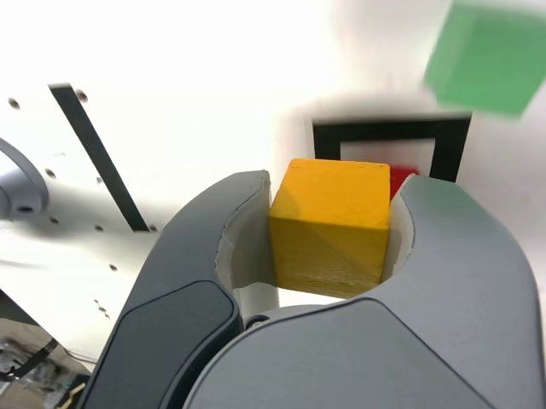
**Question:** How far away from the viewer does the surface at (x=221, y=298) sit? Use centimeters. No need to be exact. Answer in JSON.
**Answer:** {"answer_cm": 7}

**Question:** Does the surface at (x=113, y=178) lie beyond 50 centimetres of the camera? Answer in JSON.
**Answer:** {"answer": false}

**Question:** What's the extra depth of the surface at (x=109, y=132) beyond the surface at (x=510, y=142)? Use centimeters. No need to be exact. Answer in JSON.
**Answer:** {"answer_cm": 5}

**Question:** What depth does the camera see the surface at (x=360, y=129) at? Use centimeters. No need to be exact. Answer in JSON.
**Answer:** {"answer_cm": 22}

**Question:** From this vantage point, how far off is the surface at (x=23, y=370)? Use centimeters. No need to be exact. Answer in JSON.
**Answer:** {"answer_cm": 119}

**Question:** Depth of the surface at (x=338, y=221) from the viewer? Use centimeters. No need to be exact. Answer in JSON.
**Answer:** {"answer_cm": 11}

